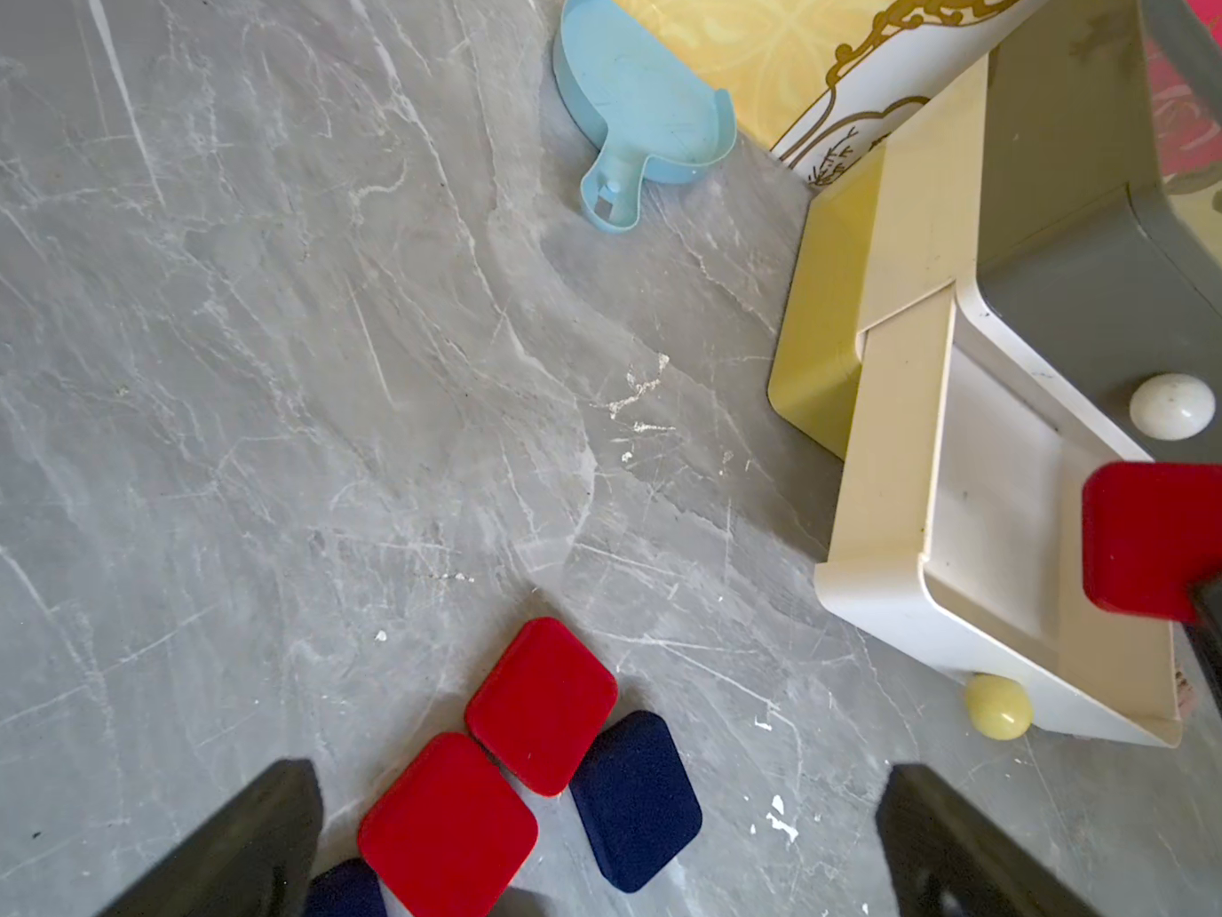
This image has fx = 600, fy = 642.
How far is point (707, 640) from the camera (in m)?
0.342
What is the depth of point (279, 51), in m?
0.309
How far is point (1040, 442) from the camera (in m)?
0.399
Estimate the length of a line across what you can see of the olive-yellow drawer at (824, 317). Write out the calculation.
True size ≈ 19.1 cm
Opposite edges: (804, 432), (849, 175)
Apparent size = √((849 − 804)² + (432 − 175)²) = 261 px
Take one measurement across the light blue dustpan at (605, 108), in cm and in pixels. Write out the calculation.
True size ≈ 11.2 cm
Opposite edges: (552, 61), (687, 182)
Apparent size = √((687 − 552)² + (182 − 61)²) = 181 px
